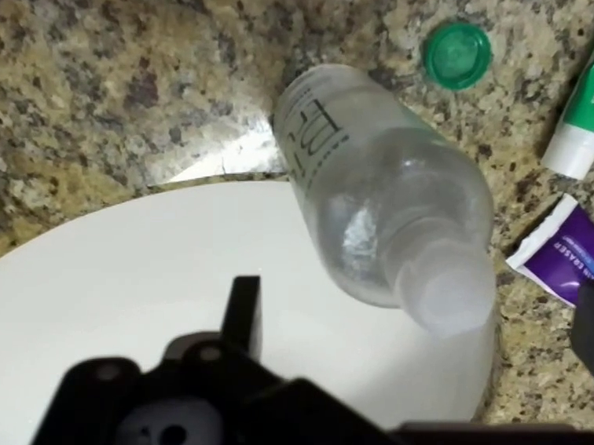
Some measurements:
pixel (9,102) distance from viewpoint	26.0 centimeters
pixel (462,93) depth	28.4 centimeters
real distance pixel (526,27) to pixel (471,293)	18.8 centimeters
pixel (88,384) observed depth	10.4 centimeters
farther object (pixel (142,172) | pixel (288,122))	pixel (142,172)
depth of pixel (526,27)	27.4 centimeters
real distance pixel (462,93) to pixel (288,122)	10.1 centimeters
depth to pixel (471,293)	13.9 centimeters
